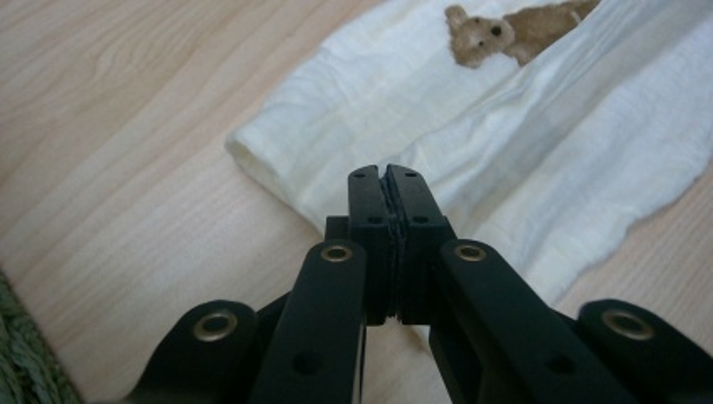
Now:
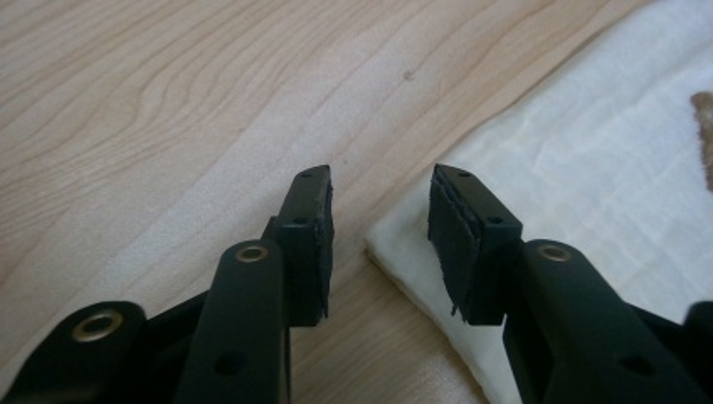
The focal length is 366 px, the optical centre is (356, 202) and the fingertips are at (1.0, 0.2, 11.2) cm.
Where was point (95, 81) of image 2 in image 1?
[64, 53]
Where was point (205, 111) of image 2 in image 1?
[144, 67]
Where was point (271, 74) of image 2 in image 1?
[191, 39]
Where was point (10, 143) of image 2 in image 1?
[5, 97]
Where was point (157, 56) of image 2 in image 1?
[108, 34]
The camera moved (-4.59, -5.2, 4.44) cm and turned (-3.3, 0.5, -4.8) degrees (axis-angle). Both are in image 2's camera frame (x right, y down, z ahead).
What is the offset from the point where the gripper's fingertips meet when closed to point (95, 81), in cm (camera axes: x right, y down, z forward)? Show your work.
In image 1: (64, 53)
Lens distortion: small
With the camera's turn undone = (64, 53) rotated by (3.3, -0.5, 4.8) degrees = (65, 1)
Parallax in y = 1 - 81 = -80 px
Pixels from centre = 1 - 202 = -201 px
Depth = (focal length · move down - pixels from centre · move ahead) / parallax = (366 · (-5.2) - (-201) · 4.44) / (-80) = (-1903.2 - (-892.44)) / (-80) = -1010.76 / (-80) = 12.6 cm
Right of the camera = (x - centre x) · depth / focal length = (95 - 356) · 12.6 / 366 = -9.0 cm
Down from the camera = (y - centre y) · depth / focal length = (81 - 202) · 12.6 / 366 = -4.2 cm
From the fingertips = (right, down, depth) - fingertips = (-9.0, -4.2, 12.6) - (1.0, 0.2, 11.2) = (-10.0, -4.4, 1.4) cm
Between the fingers? no
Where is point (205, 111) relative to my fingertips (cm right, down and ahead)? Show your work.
In image 1: (144, 67)
Lens distortion: small
With the camera's turn undone = (144, 67) rotated by (3.3, -0.5, 4.8) degrees = (148, 24)
Parallax in y = 24 - 111 = -87 px
Pixels from centre = 24 - 202 = -178 px
Depth = (focal length · move down - pixels from centre · move ahead) / parallax = (366 · (-5.2) - (-178) · 4.44) / (-87) = (-1903.2 - (-790.32)) / (-87) = -1112.88 / (-87) = 12.8 cm
Right of the camera = (x - centre x) · depth / focal length = (205 - 356) · 12.8 / 366 = -5.3 cm
Down from the camera = (y - centre y) · depth / focal length = (111 - 202) · 12.8 / 366 = -3.2 cm
From the fingertips = (right, down, depth) - fingertips = (-5.3, -3.2, 12.8) - (1.0, 0.2, 11.2) = (-6.3, -3.4, 1.6) cm
Between the fingers? no
